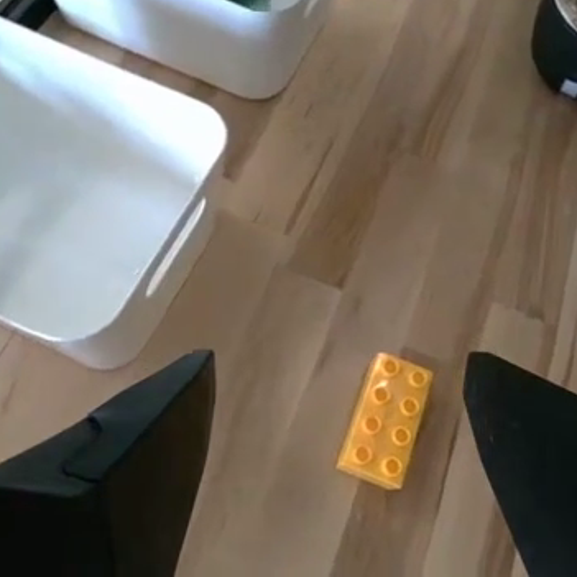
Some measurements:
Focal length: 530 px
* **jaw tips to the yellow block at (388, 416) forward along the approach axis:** 0.137m.
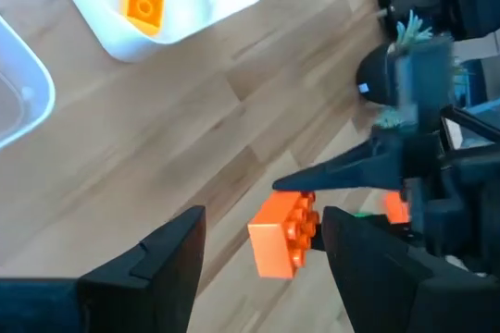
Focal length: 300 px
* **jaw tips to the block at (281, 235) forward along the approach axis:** 0.052m.
